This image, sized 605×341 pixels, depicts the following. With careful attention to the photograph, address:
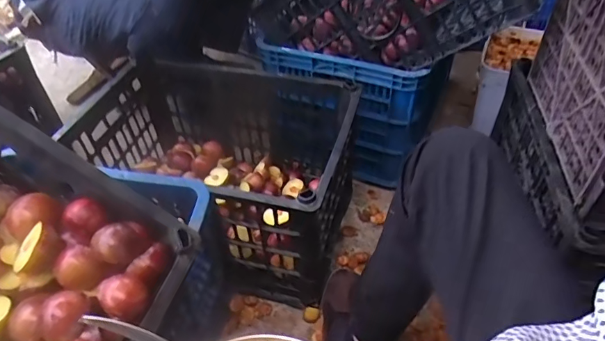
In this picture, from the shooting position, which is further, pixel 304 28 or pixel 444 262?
pixel 304 28

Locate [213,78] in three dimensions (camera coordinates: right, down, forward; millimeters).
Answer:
(-182, -188, 894)

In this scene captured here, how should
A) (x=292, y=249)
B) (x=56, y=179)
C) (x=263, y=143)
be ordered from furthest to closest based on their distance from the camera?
(x=263, y=143), (x=292, y=249), (x=56, y=179)

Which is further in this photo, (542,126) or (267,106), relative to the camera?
(267,106)

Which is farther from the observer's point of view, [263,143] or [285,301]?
[263,143]

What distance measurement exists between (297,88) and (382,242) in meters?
0.430

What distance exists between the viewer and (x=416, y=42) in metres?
0.811

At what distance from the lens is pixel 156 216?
481 millimetres

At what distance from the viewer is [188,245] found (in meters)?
0.479

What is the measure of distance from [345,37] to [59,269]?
642 mm

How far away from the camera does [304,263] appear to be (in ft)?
2.389

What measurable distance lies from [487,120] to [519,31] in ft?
0.791

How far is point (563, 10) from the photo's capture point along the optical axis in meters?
0.737

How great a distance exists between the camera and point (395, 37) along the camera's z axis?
0.829 m

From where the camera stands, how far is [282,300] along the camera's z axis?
825 mm

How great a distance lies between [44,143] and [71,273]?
137mm

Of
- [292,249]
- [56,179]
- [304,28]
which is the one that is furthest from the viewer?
[304,28]

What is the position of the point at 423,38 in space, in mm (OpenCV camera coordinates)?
(222, -243, 801)

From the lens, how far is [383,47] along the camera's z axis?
84.9 centimetres

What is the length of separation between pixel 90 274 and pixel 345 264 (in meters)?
0.544

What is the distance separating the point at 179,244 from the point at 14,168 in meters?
0.217

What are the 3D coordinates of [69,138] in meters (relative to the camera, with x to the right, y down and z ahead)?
(-0.403, -0.055, 0.751)

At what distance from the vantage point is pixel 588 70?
62.6cm
